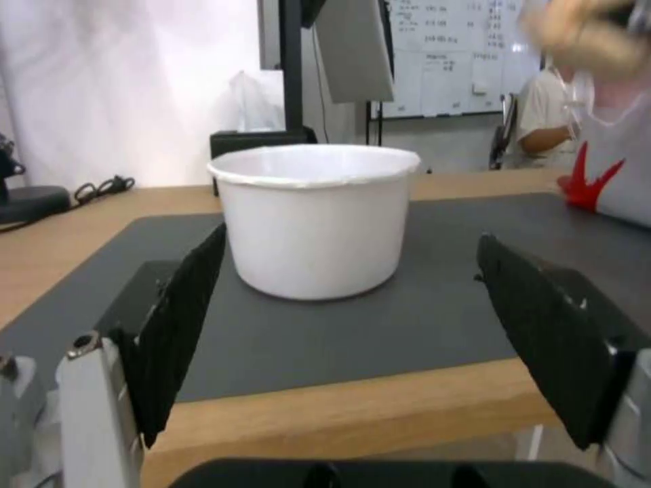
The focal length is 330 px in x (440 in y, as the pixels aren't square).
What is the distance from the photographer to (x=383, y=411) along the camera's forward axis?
21.4 cm

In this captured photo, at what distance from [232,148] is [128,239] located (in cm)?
27.8

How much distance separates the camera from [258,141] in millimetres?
693

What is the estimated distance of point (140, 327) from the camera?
0.080m

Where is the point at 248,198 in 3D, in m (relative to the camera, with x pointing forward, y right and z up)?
(0.296, -0.068, 0.032)

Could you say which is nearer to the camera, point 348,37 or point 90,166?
point 90,166

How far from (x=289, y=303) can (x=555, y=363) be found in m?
0.252

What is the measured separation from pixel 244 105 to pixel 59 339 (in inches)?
21.49

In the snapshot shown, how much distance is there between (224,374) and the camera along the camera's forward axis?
0.786 feet

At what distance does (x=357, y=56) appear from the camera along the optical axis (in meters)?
1.822

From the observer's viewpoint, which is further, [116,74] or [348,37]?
[348,37]

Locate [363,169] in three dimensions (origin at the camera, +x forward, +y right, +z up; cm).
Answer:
(44.9, 5.3, 7.9)

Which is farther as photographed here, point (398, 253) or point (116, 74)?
point (116, 74)

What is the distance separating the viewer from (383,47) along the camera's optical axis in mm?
1694

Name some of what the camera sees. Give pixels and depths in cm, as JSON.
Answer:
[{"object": "bowl", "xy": [316, 218], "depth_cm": 29.2}]

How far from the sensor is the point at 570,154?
172.1 centimetres

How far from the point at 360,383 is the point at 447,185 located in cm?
60.3

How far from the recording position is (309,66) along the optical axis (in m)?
2.864
